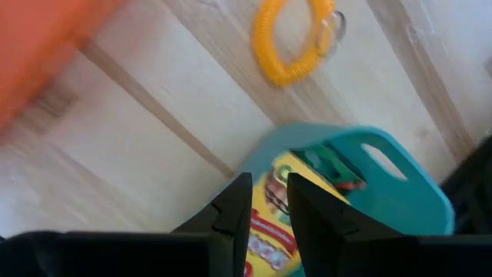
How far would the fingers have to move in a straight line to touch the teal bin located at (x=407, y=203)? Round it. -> 8 cm away.
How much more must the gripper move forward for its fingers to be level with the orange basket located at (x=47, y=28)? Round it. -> 2 cm ahead.
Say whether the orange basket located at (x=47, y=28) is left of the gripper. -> yes
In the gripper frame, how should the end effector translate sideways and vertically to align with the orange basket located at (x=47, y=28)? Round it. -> Shift 10 cm left and 6 cm up.
